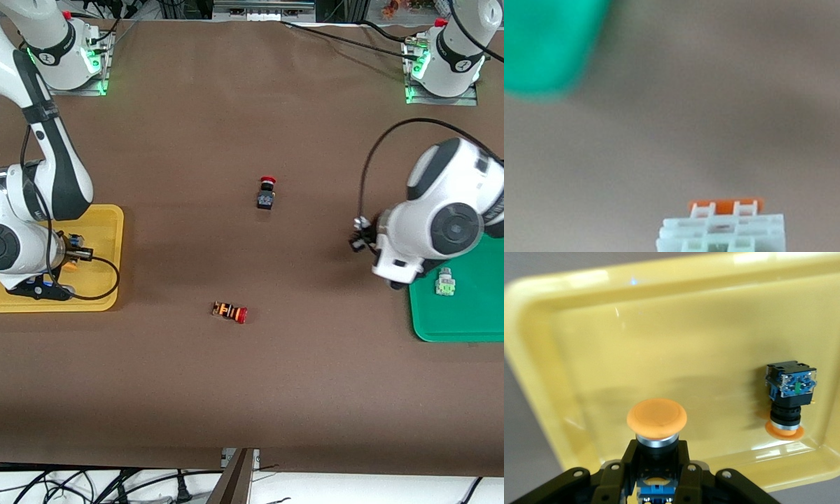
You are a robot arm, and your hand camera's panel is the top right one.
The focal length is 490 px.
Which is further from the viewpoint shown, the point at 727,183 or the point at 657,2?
the point at 727,183

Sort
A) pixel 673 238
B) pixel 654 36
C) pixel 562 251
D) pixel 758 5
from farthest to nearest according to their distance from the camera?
1. pixel 562 251
2. pixel 654 36
3. pixel 758 5
4. pixel 673 238

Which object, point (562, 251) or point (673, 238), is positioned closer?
point (673, 238)

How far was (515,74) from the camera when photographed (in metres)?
0.292

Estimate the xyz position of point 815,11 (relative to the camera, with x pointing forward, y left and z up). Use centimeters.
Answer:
(25.9, -7.9, 6.3)

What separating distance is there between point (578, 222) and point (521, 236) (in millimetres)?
52

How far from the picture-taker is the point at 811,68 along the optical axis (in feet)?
0.900

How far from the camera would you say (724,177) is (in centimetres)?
32.3

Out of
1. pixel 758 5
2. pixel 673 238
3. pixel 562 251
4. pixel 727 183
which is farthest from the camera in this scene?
pixel 562 251

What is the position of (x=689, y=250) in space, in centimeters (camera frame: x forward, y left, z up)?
(13.6, -0.5, -3.4)

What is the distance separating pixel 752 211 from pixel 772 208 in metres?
0.183

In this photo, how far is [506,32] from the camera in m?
0.309

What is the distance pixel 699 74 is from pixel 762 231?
16.6 cm

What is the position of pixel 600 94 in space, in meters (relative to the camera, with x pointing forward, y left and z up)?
(0.318, 0.044, 0.020)

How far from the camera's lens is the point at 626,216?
358mm

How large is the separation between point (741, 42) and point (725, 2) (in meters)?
0.024

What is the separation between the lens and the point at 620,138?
329mm

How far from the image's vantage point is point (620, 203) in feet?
1.163

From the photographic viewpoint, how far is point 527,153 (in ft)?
1.161

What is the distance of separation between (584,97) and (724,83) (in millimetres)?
91

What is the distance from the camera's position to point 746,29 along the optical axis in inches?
10.79

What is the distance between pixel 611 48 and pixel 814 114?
12.9 cm
